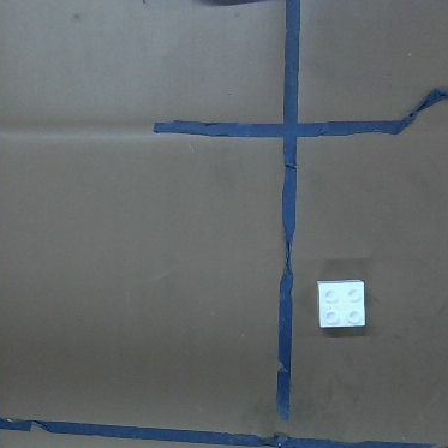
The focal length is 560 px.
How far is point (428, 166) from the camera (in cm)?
40.0
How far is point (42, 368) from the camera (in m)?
0.45
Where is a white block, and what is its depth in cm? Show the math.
Location: (340, 297)
Edge pixels: (340, 281), (342, 327)
Apparent span = √((342 - 340)² + (327 - 281)²) = 46 px
True span ≈ 3.3 cm
Distance from the camera = focal length · true span / apparent span = 560 · 3.3 / 46 = 40.2 cm
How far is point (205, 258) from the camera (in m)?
0.43
